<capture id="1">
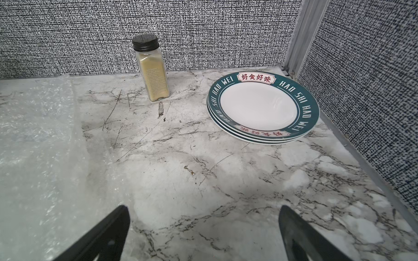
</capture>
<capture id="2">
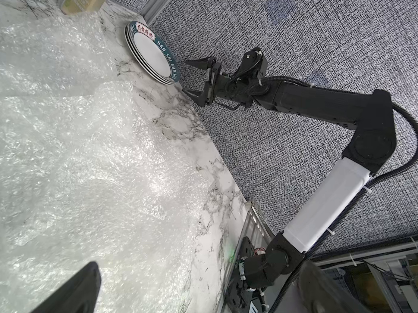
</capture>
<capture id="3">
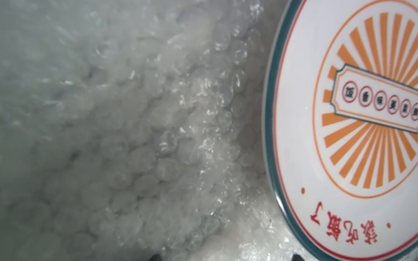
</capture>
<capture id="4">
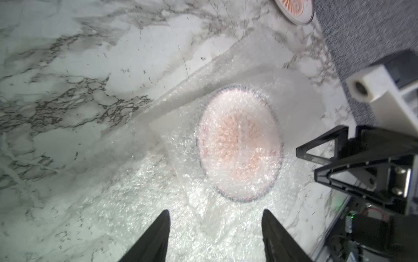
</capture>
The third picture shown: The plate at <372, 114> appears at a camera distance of 11.7 cm.
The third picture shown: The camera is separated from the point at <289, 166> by 9.0 cm.
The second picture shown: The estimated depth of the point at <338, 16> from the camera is 55.5 cm.
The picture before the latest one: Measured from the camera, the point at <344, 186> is 11.3 cm away.
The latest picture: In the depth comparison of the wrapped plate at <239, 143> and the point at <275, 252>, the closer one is the point at <275, 252>.
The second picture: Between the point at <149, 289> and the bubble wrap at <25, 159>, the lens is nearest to the bubble wrap at <25, 159>.
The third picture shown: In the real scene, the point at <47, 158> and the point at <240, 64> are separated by 7.9 cm, point to point.
